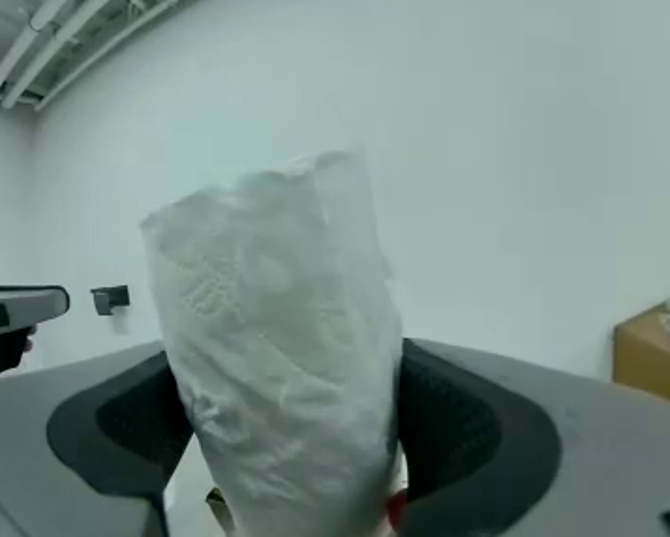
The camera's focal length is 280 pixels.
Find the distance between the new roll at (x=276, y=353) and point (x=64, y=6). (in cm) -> About 223.4 centimetres, straight-line.
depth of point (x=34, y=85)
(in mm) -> It's about 1185 millimetres away.
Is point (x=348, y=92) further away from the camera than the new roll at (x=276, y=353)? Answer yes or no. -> yes
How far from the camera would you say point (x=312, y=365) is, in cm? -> Roughly 8.2 centimetres from the viewpoint.
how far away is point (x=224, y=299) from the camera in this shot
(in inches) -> Estimated at 2.9 inches.
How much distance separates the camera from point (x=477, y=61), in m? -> Its depth is about 0.792 metres.
